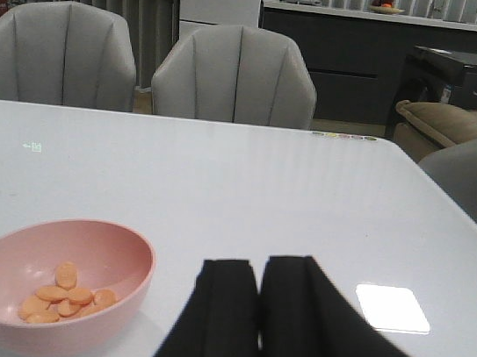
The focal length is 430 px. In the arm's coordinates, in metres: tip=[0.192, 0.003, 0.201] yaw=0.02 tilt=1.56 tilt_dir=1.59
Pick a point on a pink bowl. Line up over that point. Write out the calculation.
Pink bowl: at (113, 259)
Spot straight below the gripper: (259, 291)
Gap right in the picture ≈ -0.118 m
Gap up in the picture ≈ 0.241 m
Picture right, in the arm's axes = (cos(yaw), sin(yaw)) = (cos(0.02), sin(0.02)) = (1.000, 0.020)
Picture up, in the arm's axes = (-sin(yaw), cos(yaw)) = (-0.020, 1.000)
Move = gap right × picture right + gap up × picture up = -0.118 × (1.000, 0.020) + 0.241 × (-0.020, 1.000) = (-0.123, 0.239) m
New position = tip + move = (0.192, 0.003) + (-0.123, 0.239) = (0.069, 0.242) m
Length of the move = √((-0.123)² + 0.239²) = 0.269 m
Already lined up (within 0.02 m)? 0.269 ≥ 0.02, so no
